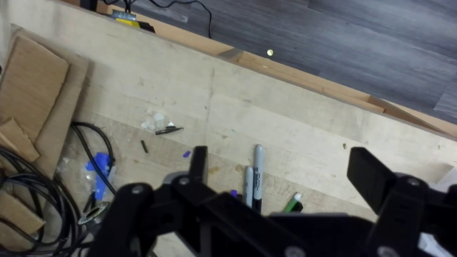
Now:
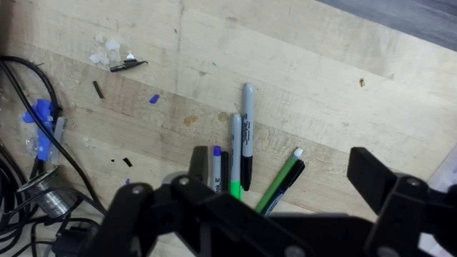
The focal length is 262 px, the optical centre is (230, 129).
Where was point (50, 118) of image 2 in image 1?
[107, 168]
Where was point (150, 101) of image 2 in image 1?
[183, 155]
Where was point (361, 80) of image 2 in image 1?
[344, 144]
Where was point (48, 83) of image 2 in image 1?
[107, 141]
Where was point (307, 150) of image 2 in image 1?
[304, 194]
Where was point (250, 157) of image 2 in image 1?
[260, 200]
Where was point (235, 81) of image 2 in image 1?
[249, 142]
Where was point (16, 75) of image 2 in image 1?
[83, 134]
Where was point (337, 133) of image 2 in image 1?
[328, 182]
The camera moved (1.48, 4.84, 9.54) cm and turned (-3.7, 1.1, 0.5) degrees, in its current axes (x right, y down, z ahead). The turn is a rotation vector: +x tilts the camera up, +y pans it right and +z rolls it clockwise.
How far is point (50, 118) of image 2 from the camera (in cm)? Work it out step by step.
In image 1: (107, 168)
Lens distortion: small
With the camera's turn undone = (107, 168) rotated by (3.7, -1.1, -0.5) degrees = (102, 152)
Disparity in x = 102 - 50 = 52 px
Pixels from centre = 102 - 230 = -128 px
Depth = (focal length · move right - pixels from centre · move ahead) / disparity = (262 · 1.48 - (-128) · 9.54) / 52 = (387.76 - (-1221.12)) / 52 = 1608.88 / 52 = 30.9 cm
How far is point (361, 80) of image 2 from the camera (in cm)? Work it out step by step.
In image 1: (344, 144)
Lens distortion: small
With the camera's turn undone = (344, 144) rotated by (3.7, -1.1, -0.5) degrees = (338, 126)
Disparity in y = 126 - 80 = 46 px
Pixels from centre = 126 - 129 = -3 px
Depth = (focal length · move down - pixels from centre · move ahead) / disparity = (262 · 4.84 - (-3) · 9.54) / 46 = (1268.08 - (-28.62)) / 46 = 1296.7 / 46 = 28.2 cm
